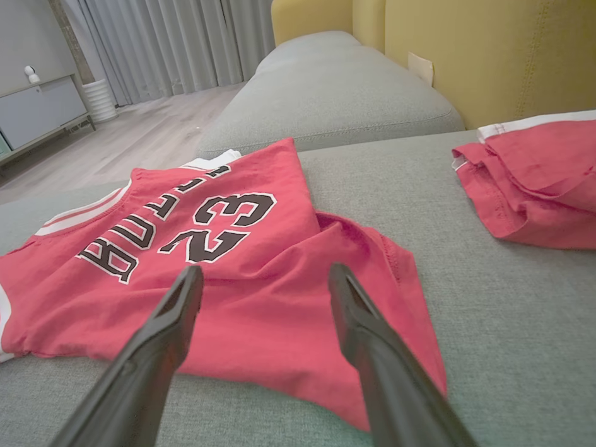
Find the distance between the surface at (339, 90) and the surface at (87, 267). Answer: 67.8 cm.
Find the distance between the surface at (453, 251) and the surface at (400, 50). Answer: 115.5 cm.
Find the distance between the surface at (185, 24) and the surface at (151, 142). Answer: 199.0 cm.
